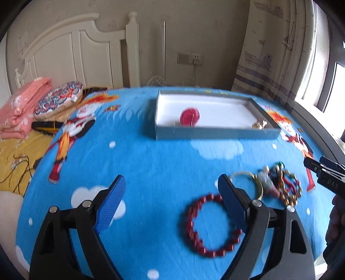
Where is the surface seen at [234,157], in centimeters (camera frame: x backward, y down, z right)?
(-21.5, 2.7, 11.0)

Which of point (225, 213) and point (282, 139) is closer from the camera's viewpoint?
point (225, 213)

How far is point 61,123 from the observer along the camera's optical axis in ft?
1.515

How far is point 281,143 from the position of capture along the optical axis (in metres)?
0.248

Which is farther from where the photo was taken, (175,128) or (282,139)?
(282,139)

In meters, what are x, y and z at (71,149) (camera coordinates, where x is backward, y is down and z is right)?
(-0.214, 0.017, -0.204)

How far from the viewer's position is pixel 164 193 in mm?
166

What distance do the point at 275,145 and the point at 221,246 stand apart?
0.253m

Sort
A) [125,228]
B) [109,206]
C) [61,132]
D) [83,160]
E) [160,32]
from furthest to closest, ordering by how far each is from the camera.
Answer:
[160,32] → [61,132] → [83,160] → [125,228] → [109,206]

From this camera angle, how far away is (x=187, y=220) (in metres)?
0.131

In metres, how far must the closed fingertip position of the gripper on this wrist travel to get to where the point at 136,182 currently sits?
0.071

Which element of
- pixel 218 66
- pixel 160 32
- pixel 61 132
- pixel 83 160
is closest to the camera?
pixel 83 160

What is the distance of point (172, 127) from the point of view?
22.0cm

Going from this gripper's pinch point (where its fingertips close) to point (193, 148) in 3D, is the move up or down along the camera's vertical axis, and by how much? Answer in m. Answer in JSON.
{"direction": "up", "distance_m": 0.023}

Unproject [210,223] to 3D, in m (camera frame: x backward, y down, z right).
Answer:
(-0.134, 0.099, 0.047)

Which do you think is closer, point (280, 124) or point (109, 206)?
point (109, 206)

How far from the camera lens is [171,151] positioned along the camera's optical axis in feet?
0.725

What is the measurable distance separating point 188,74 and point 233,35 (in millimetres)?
477

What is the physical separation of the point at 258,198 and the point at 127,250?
0.601 ft

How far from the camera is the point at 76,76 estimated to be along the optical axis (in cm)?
74.8

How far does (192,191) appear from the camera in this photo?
0.553ft

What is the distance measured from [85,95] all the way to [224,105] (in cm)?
78.4

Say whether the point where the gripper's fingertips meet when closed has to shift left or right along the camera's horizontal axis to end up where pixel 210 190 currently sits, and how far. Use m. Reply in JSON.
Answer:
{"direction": "right", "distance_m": 0.053}

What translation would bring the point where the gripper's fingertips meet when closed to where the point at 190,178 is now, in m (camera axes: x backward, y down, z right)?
(-0.053, 0.018, 0.026)

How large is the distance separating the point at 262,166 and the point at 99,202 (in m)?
0.248

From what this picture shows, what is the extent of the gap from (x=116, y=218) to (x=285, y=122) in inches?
20.71

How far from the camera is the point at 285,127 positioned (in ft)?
0.998
